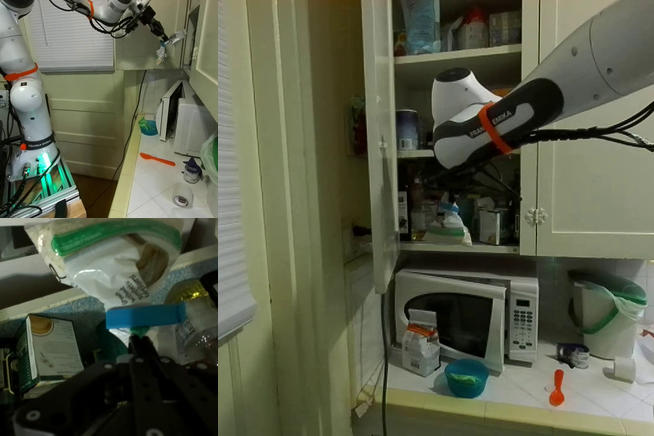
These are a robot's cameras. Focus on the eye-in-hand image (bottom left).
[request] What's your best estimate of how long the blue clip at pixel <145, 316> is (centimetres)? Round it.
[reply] roughly 5 centimetres
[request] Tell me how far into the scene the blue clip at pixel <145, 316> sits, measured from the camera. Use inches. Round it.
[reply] roughly 6 inches
